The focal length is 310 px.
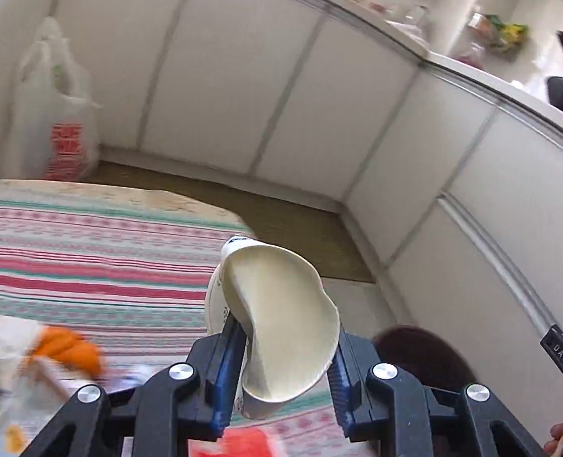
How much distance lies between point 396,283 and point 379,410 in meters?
0.92

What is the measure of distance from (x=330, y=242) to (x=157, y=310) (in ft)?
2.82

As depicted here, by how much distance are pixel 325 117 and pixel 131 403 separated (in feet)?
3.45

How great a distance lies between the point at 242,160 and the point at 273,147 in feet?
0.38

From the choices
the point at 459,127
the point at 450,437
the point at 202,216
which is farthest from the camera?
the point at 459,127

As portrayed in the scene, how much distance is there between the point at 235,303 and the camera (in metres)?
0.10

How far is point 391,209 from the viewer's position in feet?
3.28

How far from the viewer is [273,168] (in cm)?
110.0

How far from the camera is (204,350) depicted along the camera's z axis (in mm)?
90

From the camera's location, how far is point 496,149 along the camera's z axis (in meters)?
0.65

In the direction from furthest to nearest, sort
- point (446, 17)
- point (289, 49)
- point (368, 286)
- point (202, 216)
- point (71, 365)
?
point (446, 17) → point (368, 286) → point (289, 49) → point (202, 216) → point (71, 365)

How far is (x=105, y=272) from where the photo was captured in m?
0.34

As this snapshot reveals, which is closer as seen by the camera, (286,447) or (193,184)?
(286,447)

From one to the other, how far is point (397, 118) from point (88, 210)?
101.8 cm

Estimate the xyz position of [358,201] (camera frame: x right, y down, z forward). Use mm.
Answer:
(297, -106, 1170)

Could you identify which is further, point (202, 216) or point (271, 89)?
point (271, 89)

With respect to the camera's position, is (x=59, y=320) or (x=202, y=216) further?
(x=202, y=216)

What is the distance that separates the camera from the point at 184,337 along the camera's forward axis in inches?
12.63

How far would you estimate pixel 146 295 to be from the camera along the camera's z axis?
13.42 inches

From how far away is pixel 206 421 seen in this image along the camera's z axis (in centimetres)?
6.4

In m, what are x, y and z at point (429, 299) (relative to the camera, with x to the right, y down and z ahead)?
(0.411, 0.197, 0.784)

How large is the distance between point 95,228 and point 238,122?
2.223 feet

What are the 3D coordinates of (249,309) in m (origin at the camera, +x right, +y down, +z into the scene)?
(-0.011, 0.027, 0.101)
